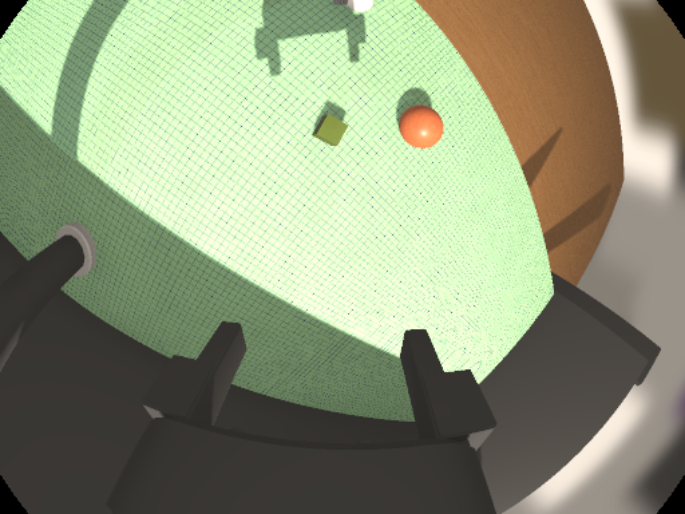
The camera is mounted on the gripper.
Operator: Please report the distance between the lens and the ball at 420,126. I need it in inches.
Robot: I'd estimate 11.7 in.
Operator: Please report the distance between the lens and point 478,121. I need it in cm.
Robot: That's 38.3 cm.
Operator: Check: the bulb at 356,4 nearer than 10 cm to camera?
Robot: No.
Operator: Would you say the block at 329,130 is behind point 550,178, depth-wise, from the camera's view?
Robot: No.
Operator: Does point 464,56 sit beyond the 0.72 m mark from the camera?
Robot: Yes.
